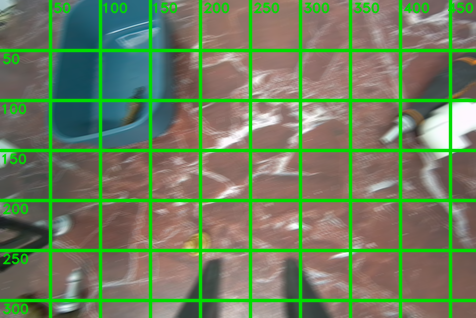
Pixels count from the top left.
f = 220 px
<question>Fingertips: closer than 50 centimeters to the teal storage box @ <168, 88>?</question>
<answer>Yes.</answer>
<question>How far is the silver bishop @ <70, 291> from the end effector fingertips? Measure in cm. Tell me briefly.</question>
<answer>The silver bishop @ <70, 291> sits 30.5 centimeters from the gripper's fingertips.</answer>
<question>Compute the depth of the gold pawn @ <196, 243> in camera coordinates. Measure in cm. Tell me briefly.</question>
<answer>The gold pawn @ <196, 243> is at a depth of 26.5 centimeters.</answer>
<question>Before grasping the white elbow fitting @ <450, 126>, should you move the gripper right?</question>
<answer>Yes.</answer>
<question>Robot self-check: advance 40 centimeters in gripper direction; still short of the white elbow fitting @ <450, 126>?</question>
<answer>No.</answer>
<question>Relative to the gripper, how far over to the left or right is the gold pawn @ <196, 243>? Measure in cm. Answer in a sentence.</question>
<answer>The horizontal offset in the image from the tool tip to the gold pawn @ <196, 243> is 6.6 centimeters left.</answer>
